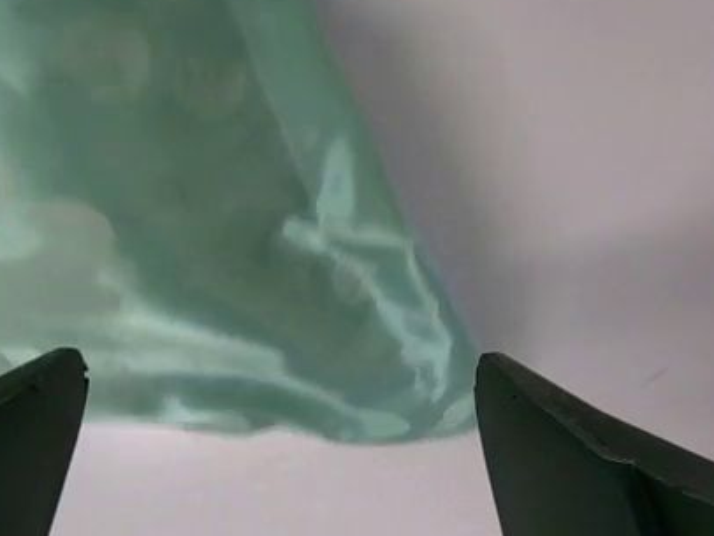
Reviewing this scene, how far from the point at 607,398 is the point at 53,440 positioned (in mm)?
303

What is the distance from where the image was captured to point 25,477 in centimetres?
11.4

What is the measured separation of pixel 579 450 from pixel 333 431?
28.2 cm

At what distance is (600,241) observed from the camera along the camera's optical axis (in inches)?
14.54

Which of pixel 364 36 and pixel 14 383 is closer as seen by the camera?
pixel 14 383

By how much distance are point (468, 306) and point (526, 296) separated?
3.1 centimetres

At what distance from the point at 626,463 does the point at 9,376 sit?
0.335 ft

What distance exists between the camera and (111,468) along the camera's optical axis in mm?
412

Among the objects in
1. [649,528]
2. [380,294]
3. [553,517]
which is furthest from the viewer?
[380,294]

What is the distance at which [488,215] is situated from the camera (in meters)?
0.380

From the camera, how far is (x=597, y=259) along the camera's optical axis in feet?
1.211

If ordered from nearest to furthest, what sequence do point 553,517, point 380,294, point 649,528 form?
1. point 649,528
2. point 553,517
3. point 380,294

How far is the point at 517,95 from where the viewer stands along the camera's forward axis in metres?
0.382

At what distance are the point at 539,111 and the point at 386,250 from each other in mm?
121

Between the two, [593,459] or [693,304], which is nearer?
[593,459]

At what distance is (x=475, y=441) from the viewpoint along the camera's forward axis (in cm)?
37.4

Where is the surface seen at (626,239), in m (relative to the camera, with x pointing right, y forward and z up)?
(0.139, 0.367, 0.014)

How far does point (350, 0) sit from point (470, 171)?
0.403ft

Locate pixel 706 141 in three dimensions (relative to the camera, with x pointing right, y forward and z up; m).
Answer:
(0.177, 0.364, 0.064)

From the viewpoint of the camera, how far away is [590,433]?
9.9cm

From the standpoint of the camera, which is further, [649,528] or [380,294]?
[380,294]

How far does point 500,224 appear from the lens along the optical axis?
0.379 m

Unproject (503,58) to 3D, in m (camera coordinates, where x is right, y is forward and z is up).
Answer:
(0.079, 0.385, 0.114)
